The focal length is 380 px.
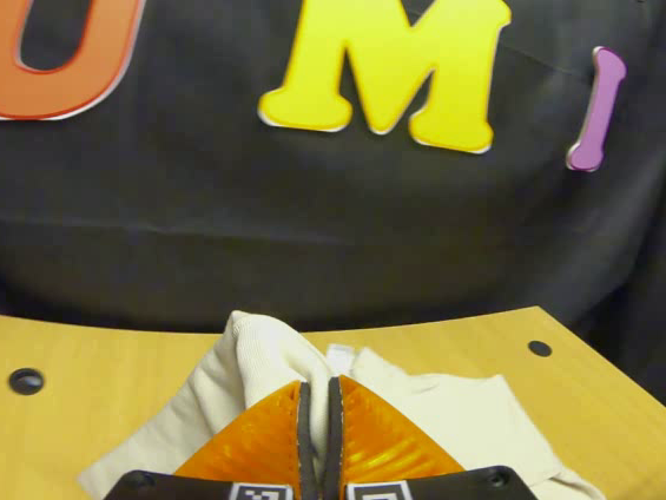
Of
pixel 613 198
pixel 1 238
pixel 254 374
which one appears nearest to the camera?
pixel 254 374

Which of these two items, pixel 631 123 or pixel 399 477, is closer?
pixel 399 477

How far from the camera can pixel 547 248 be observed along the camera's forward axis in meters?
0.745

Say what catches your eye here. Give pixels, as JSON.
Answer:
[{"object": "cream sleeve", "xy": [255, 352]}]

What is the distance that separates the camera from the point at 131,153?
41.6 cm

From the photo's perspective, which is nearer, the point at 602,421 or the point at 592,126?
the point at 602,421

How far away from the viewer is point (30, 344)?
0.387 metres

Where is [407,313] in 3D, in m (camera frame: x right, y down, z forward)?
(0.140, 0.136, 0.694)

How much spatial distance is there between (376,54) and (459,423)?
560 millimetres

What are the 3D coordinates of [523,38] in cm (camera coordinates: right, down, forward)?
(33.0, -39.9, 48.4)

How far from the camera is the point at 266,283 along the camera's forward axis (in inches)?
22.48

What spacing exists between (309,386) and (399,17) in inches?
20.39

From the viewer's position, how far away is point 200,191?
47.0 cm

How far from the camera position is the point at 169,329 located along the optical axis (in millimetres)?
558

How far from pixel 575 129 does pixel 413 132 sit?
0.394 m

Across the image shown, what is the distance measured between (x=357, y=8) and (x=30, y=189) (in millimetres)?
524

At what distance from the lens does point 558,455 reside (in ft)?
1.211

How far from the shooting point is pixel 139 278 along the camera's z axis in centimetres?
50.2
